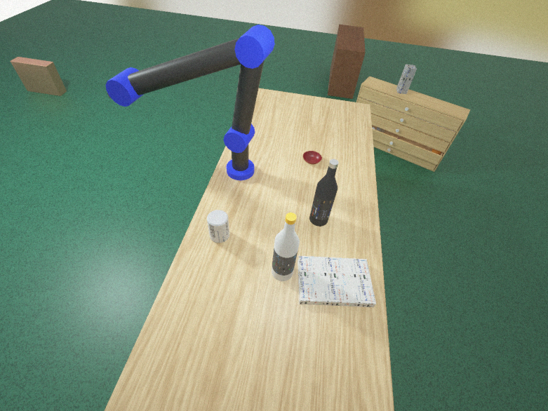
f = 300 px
### Tell me how far into the scene the book at pixel (335,282) sits, measured from the camera.
[A] 1.022 metres [B] 1.978 metres [C] 3.831 metres
[A]

### the bowl at pixel (312,157) further from lens than the bottle at pixel (285,250)
[A] Yes [B] No
[A]

### how far the spot at (206,200) from the bottle at pixel (285,250)
[A] 0.980 metres [B] 0.507 metres
[B]

### Compare the spot at (321,292) with the spot at (314,217): which one is closer to the camera?
[A] the spot at (321,292) [B] the spot at (314,217)
[A]

### Say which is nearer to the lens: the spot at (206,200) or the spot at (363,293).
[A] the spot at (206,200) [B] the spot at (363,293)
[B]

### Find the distance between the spot at (35,287) and the camera.
[A] 1.756 metres [B] 3.776 metres [C] 8.122 metres
[A]

